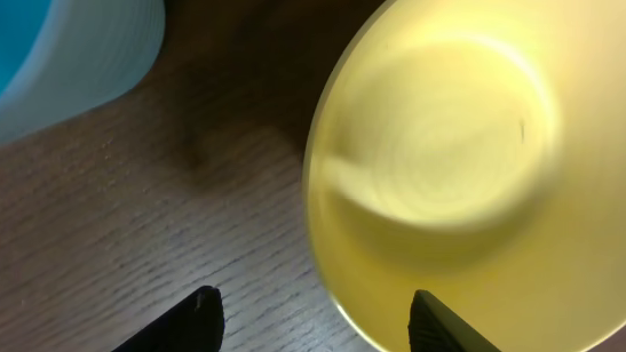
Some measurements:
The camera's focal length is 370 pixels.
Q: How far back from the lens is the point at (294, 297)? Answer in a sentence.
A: I'd estimate 145 millimeters.
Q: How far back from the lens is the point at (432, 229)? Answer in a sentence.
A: I'd estimate 144 millimeters.
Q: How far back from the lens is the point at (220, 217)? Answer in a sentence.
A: I'd estimate 134 millimeters.
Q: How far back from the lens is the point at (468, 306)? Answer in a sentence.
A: I'd estimate 135 millimeters.
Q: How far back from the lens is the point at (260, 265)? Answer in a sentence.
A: I'd estimate 140 millimeters.
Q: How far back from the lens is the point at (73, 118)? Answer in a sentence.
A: I'd estimate 120 millimeters.
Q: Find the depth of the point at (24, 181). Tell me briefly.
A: Estimated at 122 millimeters.
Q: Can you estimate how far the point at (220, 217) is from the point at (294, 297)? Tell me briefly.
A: Roughly 43 millimeters.
